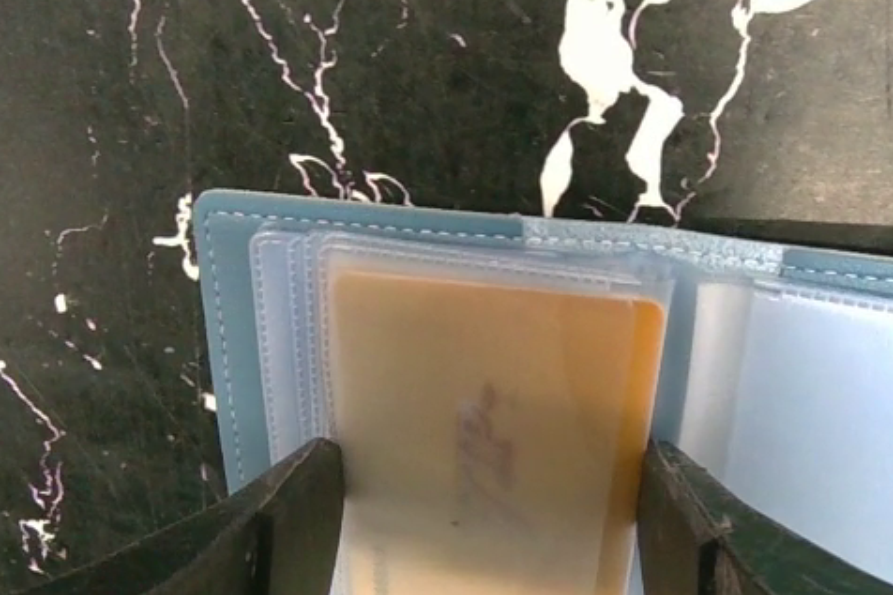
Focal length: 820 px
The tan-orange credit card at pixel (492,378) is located 2.1cm from the end effector's fingertips.
